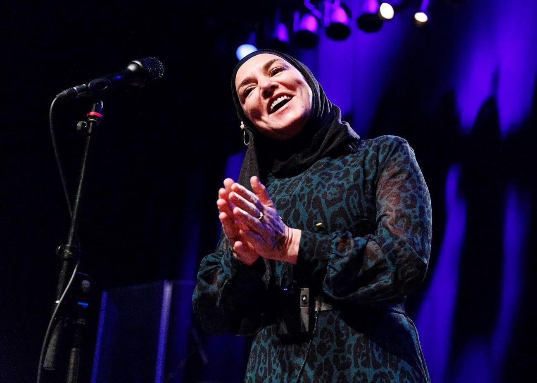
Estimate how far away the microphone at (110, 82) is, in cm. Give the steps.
Edges: (57, 94), (164, 67)
Real span across the line of sight ≈ 38.3 cm
Apparent span = √((164 − 57)² + (94 − 67)²) = 110 px
Focal length ≈ 500 px
Distance from the camera = focal length × real span / apparent span = 500 × 38.3 / 110 = 174.1 cm
